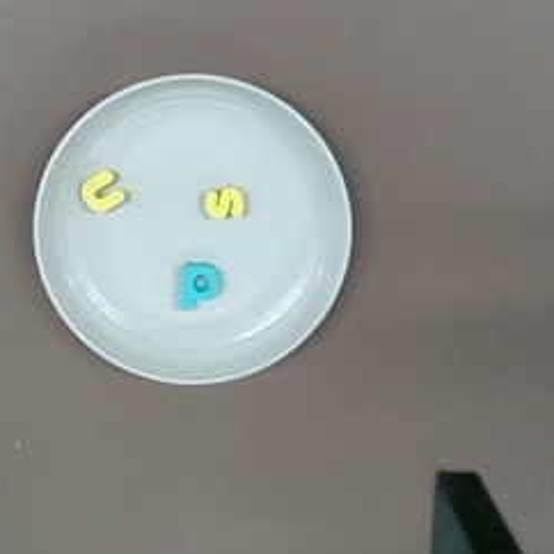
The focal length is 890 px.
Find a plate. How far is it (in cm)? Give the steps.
Position in the image: (191, 200)
Edges: (35, 228), (351, 228)
Apparent size = 351 - 35 = 316 px
Actual size: about 19.7 cm
Depth = focal length * actual size / apparent size = 890 * 19.7 / 316 = 55.5 cm
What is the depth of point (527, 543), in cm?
60.9
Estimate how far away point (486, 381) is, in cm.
59.1
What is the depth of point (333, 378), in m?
0.590
